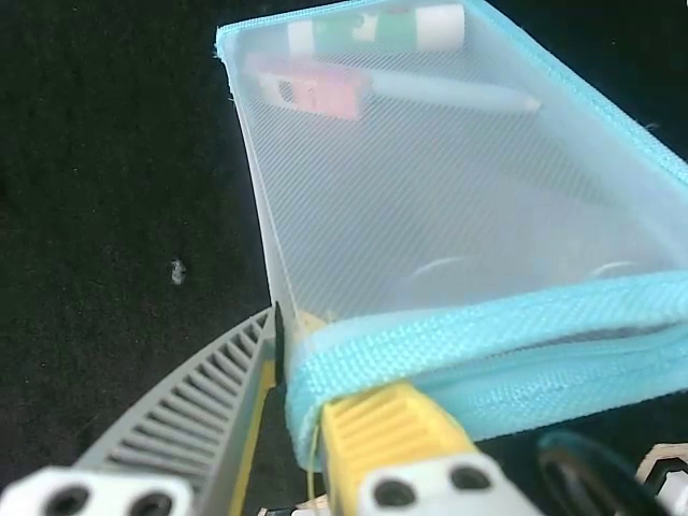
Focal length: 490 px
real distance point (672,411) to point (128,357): 31.0 centimetres
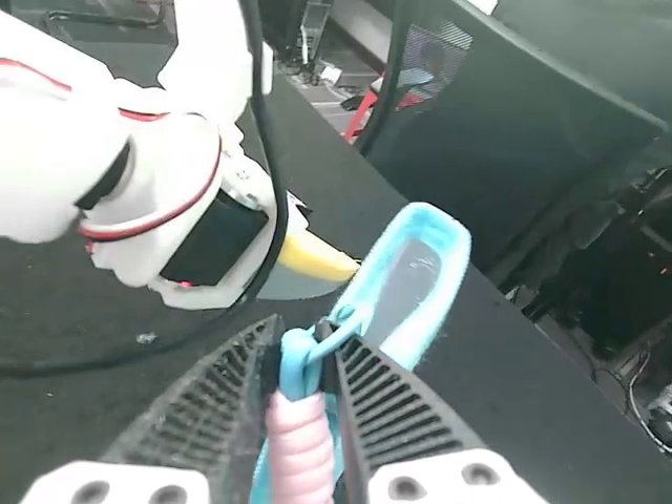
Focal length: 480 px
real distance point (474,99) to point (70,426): 59.4 centimetres
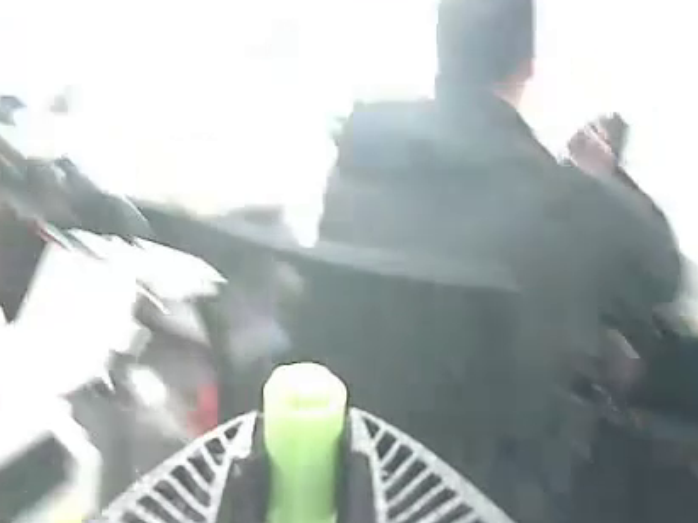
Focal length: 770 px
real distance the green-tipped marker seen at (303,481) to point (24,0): 214.4 centimetres
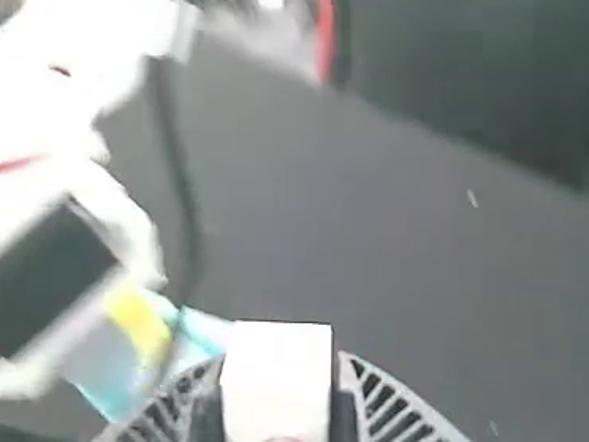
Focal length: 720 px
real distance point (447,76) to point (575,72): 11.9 centimetres
